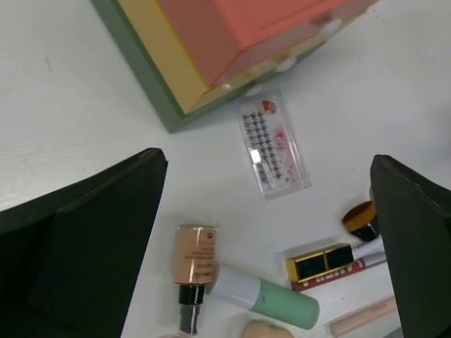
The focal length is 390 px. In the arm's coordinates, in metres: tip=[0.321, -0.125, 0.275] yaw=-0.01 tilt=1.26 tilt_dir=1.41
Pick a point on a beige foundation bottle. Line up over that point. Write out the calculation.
Beige foundation bottle: pixel (195, 259)
Where the gripper would land: (156, 213)
Offset right in the image ≈ 0.033 m
Offset up in the image ≈ -0.042 m
Image right, in the arm's axes = (cos(yaw), sin(yaw)) = (cos(-0.01), sin(-0.01)) = (1.000, -0.010)
Image up, in the arm's axes = (-sin(yaw), cos(yaw)) = (0.010, 1.000)
Move = offset right * image right + offset up * image up = 0.033 * (1.000, -0.010) + (-0.042) * (0.010, 1.000) = (0.033, -0.042) m
Goal = tip + move = (0.321, -0.125) + (0.033, -0.042) = (0.354, -0.167) m
Distance to move = sqrt(0.033^2 + (-0.042)^2) = 0.053 m
Already lined up (within 0.02 m)? 0.053 >= 0.02, so no
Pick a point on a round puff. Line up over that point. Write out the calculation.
Round puff: pixel (258, 333)
Where the gripper would land: (156, 213)
Offset right in the image ≈ 0.105 m
Offset up in the image ≈ -0.109 m
Image right, in the arm's axes = (cos(yaw), sin(yaw)) = (cos(-0.01), sin(-0.01)) = (1.000, -0.010)
Image up, in the arm's axes = (-sin(yaw), cos(yaw)) = (0.010, 1.000)
Move = offset right * image right + offset up * image up = 0.105 * (1.000, -0.010) + (-0.109) * (0.010, 1.000) = (0.104, -0.110) m
Goal = tip + move = (0.321, -0.125) + (0.104, -0.110) = (0.425, -0.235) m
Distance to move = sqrt(0.104^2 + (-0.110)^2) = 0.151 m
Already lined up (within 0.02 m)? 0.151 >= 0.02, so no
